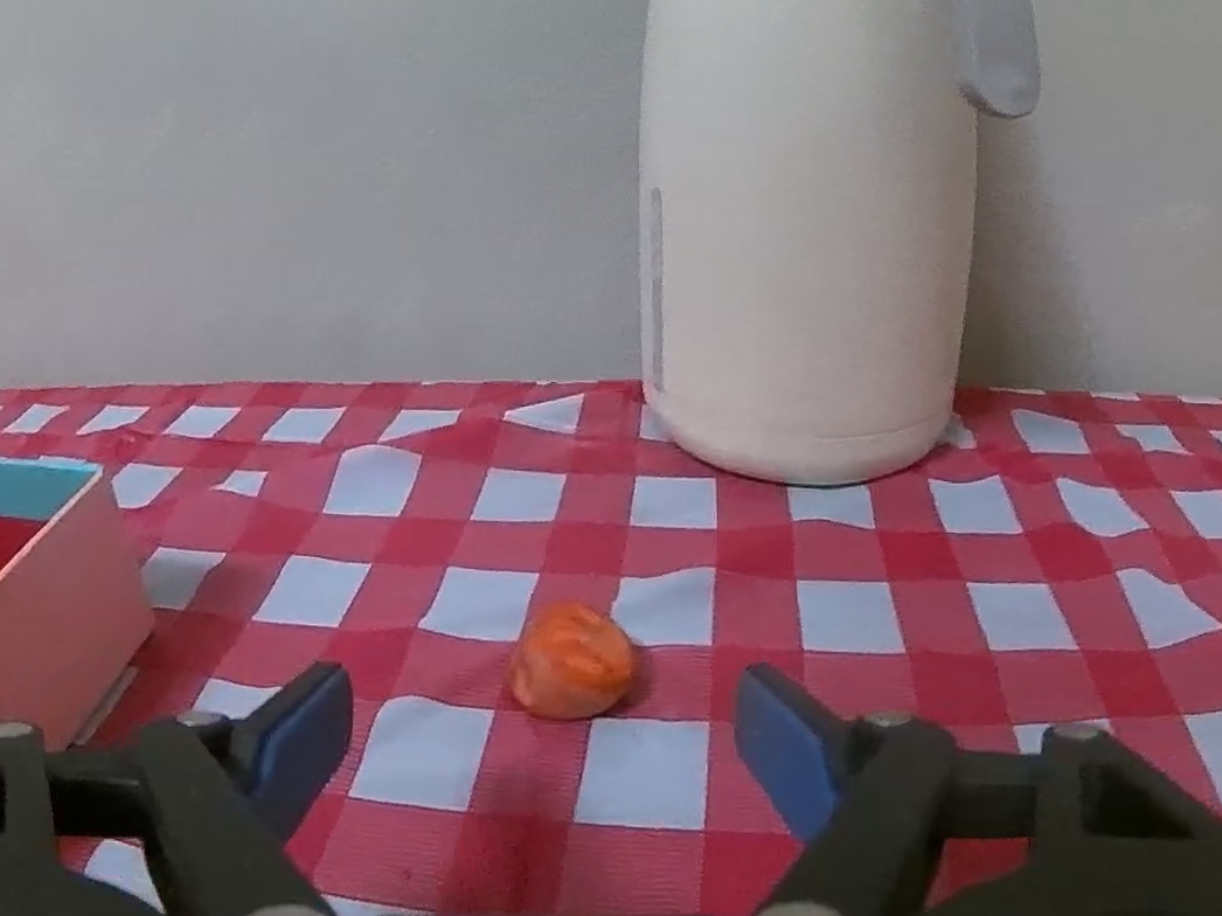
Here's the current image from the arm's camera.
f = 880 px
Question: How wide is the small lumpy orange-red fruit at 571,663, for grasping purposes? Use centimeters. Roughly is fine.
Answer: That'd be about 3 cm.

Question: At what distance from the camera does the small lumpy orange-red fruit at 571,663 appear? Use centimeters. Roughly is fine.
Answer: That's 21 cm.

